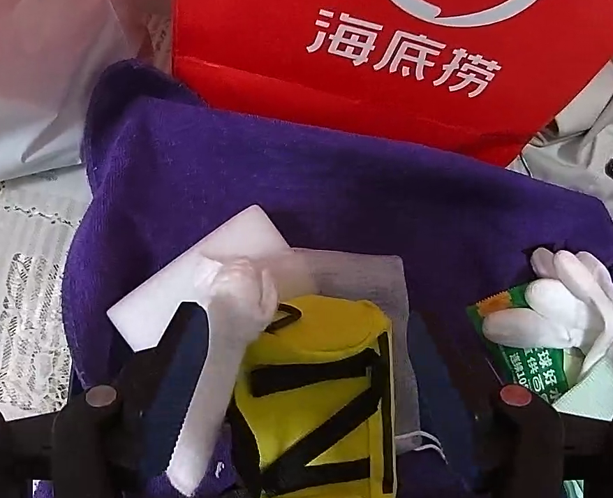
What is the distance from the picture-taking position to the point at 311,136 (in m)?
0.219

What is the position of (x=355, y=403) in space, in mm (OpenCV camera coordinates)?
(20, 65, 172)

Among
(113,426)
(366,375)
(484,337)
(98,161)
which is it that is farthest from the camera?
(484,337)

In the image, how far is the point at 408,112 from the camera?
21.9 centimetres

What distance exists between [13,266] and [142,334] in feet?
0.306

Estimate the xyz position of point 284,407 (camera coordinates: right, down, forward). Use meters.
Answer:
(-0.009, 0.062, 0.161)

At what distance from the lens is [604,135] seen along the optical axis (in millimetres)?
247

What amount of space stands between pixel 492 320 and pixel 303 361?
11.5 centimetres

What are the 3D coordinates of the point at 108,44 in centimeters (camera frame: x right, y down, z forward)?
(-9.9, -9.9, 17.8)

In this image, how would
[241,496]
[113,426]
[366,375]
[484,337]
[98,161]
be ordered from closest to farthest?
[113,426] < [241,496] < [366,375] < [98,161] < [484,337]

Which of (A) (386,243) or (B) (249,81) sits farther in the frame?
(A) (386,243)

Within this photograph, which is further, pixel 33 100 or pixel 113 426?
pixel 33 100

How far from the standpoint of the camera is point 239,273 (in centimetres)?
14.4

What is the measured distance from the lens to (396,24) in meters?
0.168

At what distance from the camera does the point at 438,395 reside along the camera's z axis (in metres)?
0.092

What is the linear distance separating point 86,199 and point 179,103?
7.2 cm

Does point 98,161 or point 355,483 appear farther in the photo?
point 98,161

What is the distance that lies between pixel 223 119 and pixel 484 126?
0.485 ft

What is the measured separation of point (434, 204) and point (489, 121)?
6.2cm

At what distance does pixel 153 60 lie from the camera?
0.204 m

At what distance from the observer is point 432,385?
96mm

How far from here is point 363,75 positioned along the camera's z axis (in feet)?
0.650

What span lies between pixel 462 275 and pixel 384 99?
0.116 meters
